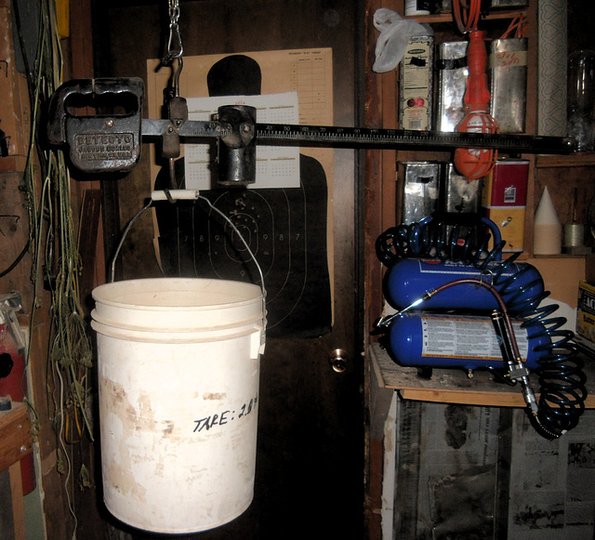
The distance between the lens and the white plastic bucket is 0.90 metres.
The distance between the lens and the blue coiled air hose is 1.14 metres.
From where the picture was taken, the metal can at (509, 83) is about 1.22 metres away.
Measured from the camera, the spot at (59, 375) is 1.29 metres away.
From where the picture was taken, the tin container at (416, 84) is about 1.26 metres away.
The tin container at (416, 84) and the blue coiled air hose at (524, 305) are 0.55 metres apart.
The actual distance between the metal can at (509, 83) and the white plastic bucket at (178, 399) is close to 0.97 metres.
